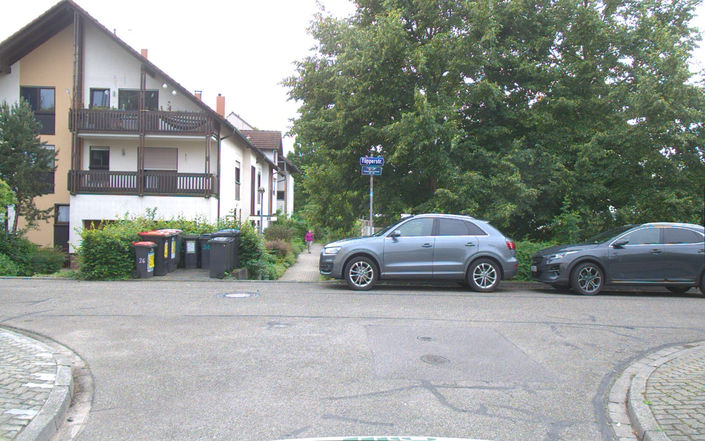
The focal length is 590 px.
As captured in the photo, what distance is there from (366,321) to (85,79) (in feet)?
85.6

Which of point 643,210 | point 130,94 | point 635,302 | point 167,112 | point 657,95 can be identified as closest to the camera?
point 635,302

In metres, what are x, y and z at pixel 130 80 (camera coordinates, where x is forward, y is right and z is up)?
(29.56, -11.36, 6.46)

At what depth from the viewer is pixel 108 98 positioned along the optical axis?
2956 centimetres

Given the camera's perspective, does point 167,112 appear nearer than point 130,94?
Yes

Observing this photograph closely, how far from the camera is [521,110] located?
1709cm

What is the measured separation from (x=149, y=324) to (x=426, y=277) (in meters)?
5.96

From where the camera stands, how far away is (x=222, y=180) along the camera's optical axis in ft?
102

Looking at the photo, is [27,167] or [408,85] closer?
[408,85]

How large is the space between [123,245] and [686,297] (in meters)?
12.6

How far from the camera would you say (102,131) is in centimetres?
2809

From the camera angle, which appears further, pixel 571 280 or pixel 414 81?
pixel 414 81

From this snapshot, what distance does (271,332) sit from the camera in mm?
7773

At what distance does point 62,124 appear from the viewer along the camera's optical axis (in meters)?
29.4

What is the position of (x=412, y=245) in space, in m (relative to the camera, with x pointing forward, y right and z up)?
(12.40, 1.14, -0.58)

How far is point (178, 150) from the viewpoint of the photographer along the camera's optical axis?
97.3 ft

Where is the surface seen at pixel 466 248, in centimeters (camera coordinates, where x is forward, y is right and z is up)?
(1244, 226, -63)

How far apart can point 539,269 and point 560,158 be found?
4339 mm

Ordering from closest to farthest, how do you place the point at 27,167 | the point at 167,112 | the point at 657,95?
1. the point at 657,95
2. the point at 27,167
3. the point at 167,112

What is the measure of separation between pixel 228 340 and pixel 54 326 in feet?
9.64

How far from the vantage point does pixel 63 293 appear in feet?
36.6

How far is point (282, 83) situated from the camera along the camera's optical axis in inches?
741

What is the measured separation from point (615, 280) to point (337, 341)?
7.54m
